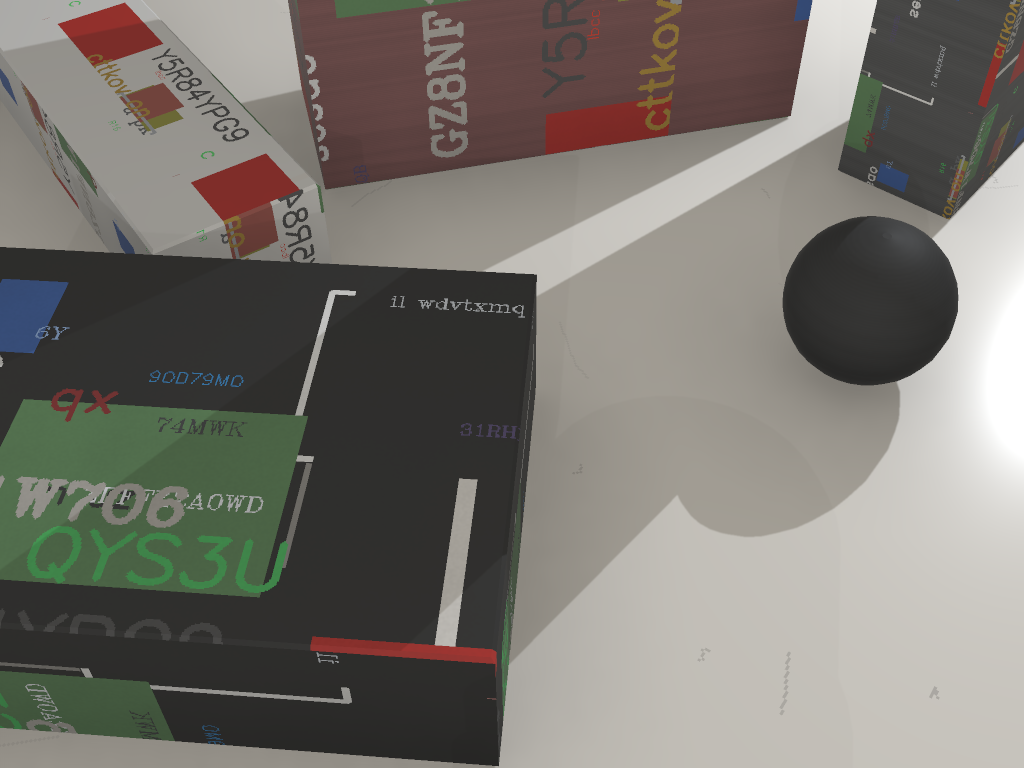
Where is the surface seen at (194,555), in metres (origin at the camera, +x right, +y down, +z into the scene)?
(-0.061, 0.033, 0.231)

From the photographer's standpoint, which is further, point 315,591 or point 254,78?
point 254,78

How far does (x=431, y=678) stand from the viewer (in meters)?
0.221

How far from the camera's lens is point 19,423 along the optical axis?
0.254 meters

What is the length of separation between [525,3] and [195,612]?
0.204m

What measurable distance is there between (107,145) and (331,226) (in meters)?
0.067

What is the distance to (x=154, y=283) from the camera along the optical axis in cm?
28.4

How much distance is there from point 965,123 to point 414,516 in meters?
0.205

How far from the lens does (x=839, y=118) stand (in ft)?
1.309

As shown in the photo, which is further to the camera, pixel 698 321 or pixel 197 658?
pixel 698 321

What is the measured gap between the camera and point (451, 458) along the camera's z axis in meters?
0.247

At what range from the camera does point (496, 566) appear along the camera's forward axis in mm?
229

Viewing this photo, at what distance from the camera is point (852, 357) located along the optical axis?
294 millimetres

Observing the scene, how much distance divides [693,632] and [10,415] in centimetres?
15.4

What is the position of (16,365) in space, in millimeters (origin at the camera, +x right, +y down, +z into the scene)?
(-109, -4, 266)

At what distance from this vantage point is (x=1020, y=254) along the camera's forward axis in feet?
1.155

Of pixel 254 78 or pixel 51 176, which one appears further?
pixel 254 78

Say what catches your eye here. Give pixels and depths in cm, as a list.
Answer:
- ball (870, 300): 28.7 cm
